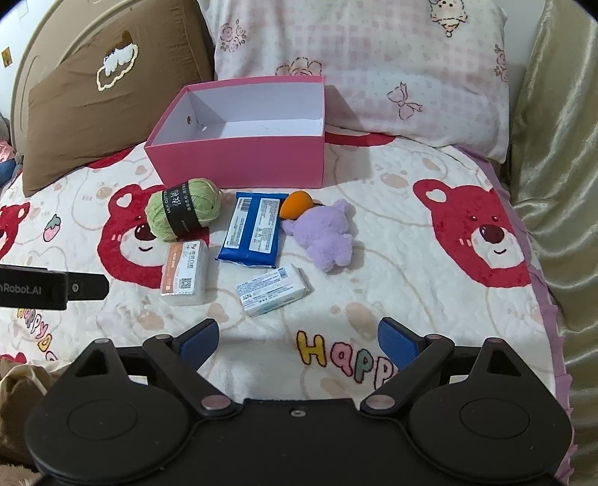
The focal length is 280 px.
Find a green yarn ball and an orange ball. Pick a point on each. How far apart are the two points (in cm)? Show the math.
Green yarn ball: pixel (206, 196), depth ≈ 37.1 cm
Orange ball: pixel (299, 201), depth ≈ 38.9 cm
Offset in the image plane ≈ 13.2 cm
Depth offset = 38.9 − 37.1 = 1.8 cm
Distance = √(offset in the image plane² + depth offset²) = √(13.2² + 1.8²) = 13.3 cm
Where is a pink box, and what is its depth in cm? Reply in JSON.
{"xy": [273, 127], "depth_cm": 52.3}
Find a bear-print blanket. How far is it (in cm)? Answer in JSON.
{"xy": [443, 258], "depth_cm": 35.7}
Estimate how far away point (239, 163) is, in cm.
39.6
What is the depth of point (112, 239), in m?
0.403
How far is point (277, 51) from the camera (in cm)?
42.6
